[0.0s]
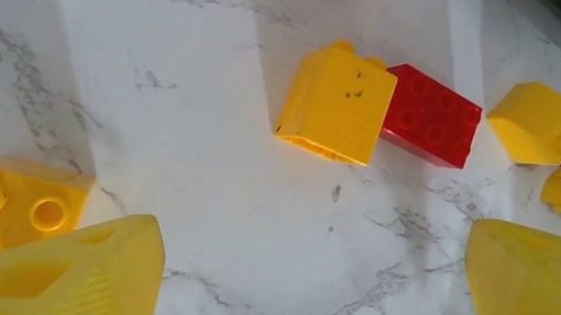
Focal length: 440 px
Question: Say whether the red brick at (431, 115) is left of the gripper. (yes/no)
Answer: No.

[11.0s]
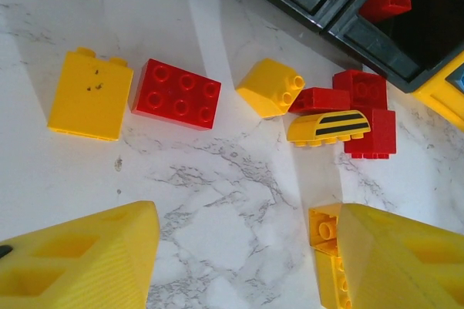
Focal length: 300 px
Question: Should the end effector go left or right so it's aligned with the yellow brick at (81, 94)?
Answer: Left.

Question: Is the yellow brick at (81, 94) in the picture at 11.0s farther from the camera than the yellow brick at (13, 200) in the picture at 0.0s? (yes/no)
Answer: Yes.

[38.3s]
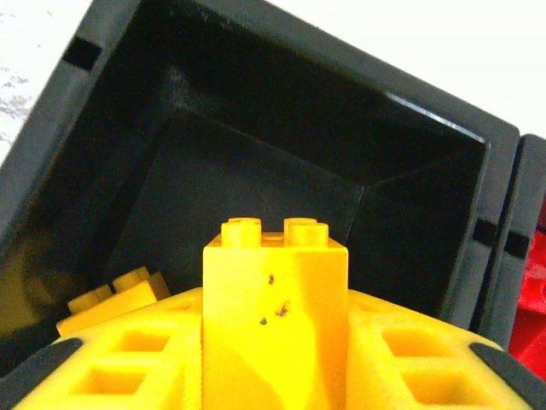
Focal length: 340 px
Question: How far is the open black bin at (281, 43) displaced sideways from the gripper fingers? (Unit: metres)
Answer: 0.001 meters right.

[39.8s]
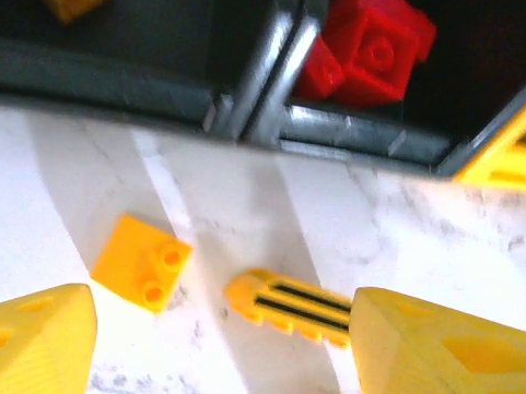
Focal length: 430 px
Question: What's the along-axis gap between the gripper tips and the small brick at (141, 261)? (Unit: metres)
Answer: 0.069 meters.

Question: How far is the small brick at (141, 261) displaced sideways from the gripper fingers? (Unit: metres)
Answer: 0.035 meters left.

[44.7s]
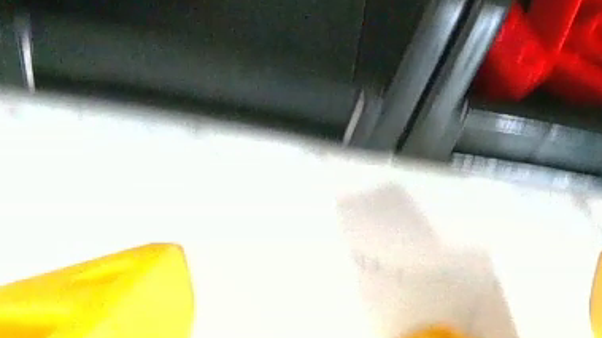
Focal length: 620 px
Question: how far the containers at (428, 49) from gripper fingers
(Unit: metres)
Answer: 0.077 meters.

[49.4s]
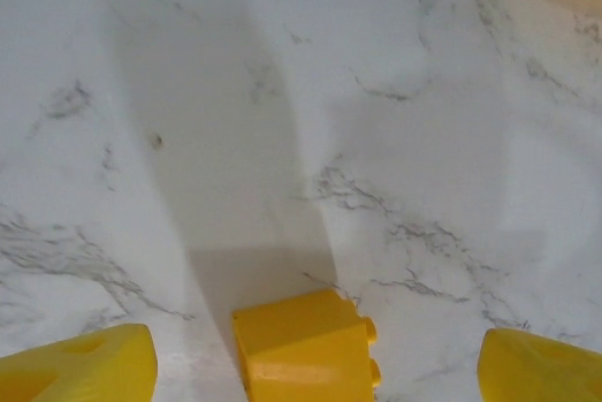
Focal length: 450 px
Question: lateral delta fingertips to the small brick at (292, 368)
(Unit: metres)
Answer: 0.008 meters left.

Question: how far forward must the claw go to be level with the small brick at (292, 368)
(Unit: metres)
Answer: 0.026 meters.

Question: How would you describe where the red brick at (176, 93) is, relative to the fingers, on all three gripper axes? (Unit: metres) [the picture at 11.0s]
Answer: 0.044 meters left, 0.000 meters up and 0.097 meters forward.

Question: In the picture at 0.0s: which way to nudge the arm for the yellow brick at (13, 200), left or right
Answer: Left.

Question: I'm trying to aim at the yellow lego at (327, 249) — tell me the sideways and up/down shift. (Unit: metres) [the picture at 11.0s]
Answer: 0.061 meters right and 0.128 meters down.

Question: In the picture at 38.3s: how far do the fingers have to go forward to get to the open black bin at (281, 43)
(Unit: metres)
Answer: 0.033 meters.

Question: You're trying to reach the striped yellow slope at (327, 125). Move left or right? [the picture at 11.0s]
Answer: Right.

